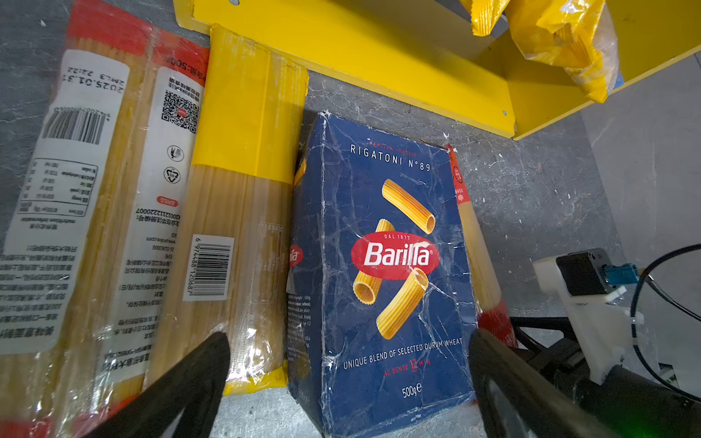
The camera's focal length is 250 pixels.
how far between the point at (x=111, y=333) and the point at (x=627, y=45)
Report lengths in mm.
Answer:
around 580 mm
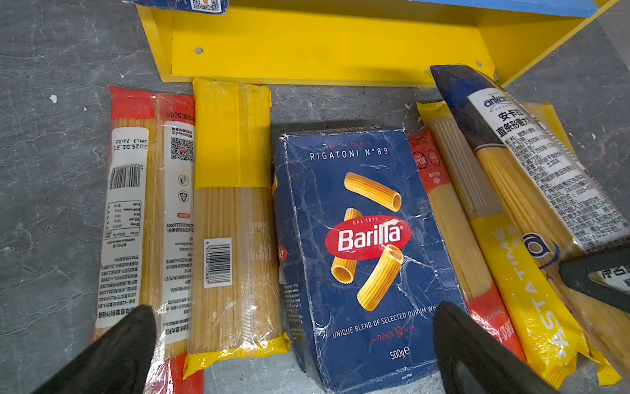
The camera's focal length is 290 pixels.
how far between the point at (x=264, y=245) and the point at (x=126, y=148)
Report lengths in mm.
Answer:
around 156 mm
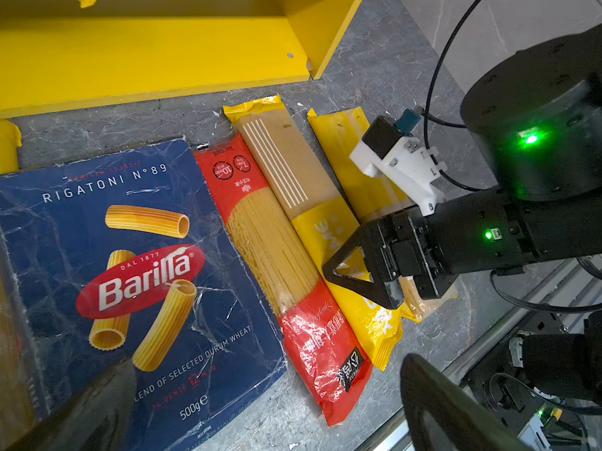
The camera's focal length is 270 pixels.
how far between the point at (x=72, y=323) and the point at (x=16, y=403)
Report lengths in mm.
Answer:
around 64 mm
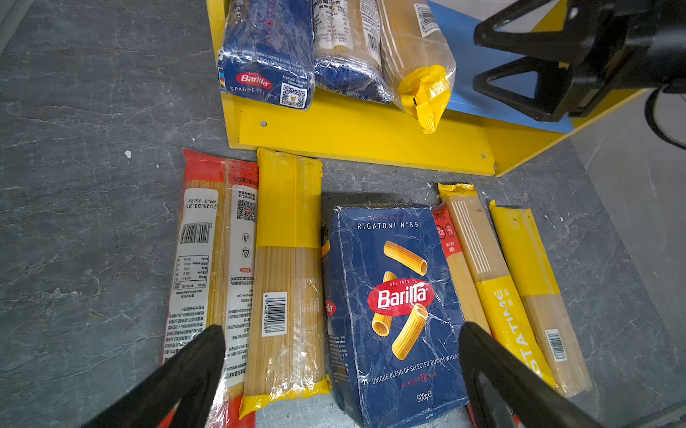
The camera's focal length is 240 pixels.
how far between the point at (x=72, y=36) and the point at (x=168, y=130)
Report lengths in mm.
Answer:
around 179 mm
